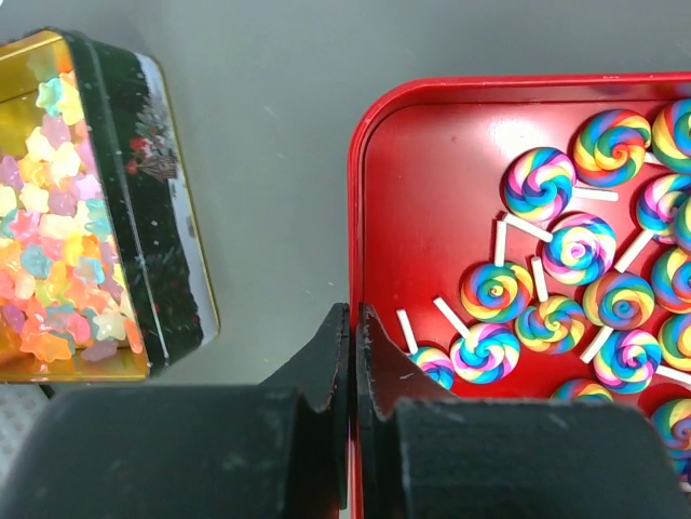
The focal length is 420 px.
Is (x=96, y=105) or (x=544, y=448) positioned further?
(x=96, y=105)

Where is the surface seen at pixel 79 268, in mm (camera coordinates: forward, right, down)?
(266, -173, 5)

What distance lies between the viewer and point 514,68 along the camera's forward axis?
0.585ft

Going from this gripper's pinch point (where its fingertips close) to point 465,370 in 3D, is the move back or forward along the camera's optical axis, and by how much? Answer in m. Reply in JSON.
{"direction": "forward", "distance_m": 0.024}

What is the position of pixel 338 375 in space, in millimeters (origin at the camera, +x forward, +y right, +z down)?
(86, -3, 24)

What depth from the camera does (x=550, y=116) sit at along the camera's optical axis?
150mm

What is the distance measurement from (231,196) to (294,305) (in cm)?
7.0

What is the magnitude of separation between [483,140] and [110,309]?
0.789 ft

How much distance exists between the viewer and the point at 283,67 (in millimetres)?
211

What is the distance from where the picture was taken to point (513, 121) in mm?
152

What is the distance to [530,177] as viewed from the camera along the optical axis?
0.15 m

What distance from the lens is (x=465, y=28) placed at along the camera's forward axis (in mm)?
181

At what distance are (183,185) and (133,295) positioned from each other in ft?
0.23

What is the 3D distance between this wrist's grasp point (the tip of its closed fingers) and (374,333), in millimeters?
37

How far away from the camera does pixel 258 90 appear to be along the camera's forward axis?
0.715 ft

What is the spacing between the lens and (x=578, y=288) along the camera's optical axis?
0.541 ft

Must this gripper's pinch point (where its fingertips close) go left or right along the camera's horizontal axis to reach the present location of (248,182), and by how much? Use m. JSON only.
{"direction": "left", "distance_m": 0.057}

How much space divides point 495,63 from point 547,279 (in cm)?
9.5

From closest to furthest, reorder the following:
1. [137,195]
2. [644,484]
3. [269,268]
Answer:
[644,484]
[137,195]
[269,268]

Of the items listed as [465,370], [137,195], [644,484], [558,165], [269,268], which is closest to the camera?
[644,484]

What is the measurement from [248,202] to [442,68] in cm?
12.0

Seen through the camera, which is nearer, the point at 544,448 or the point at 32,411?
the point at 544,448

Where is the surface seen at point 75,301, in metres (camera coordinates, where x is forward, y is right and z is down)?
(0.272, -0.180, 0.027)

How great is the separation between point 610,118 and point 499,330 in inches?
3.41

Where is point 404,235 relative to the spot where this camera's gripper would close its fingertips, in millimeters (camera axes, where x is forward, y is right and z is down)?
(17, 20, -29)

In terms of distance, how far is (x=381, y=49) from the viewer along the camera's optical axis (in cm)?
19.4

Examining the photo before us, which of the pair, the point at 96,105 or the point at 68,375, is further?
the point at 68,375
